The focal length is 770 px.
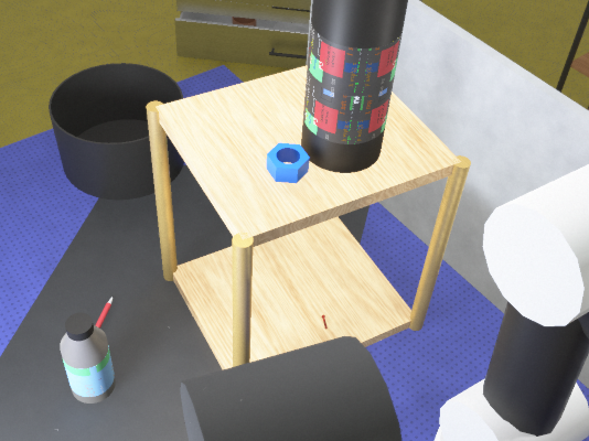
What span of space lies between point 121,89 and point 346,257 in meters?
0.48

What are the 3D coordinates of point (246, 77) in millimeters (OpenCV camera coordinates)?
(-158, -471, 2526)

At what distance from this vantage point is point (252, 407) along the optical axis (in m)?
0.38

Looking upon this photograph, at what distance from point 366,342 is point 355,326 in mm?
25

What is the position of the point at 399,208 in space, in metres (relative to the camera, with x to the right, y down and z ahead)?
(0.213, -0.023, 1.548)

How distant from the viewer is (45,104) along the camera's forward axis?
7.781 feet

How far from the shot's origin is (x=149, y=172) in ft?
3.81

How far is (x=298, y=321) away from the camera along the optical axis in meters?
1.02

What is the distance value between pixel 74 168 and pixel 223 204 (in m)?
0.47

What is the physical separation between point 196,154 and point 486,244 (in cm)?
32.3

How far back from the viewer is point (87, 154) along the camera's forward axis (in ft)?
3.67

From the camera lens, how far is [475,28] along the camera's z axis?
2821 millimetres

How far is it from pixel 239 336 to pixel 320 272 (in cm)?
27.2

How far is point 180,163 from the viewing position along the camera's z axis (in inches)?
48.06

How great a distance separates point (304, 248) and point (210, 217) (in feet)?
0.52

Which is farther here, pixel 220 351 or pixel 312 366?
pixel 220 351

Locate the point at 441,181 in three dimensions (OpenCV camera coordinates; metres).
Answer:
(0.270, -0.072, 1.403)

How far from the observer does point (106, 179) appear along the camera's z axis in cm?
114.8

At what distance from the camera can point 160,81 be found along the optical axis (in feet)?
4.05
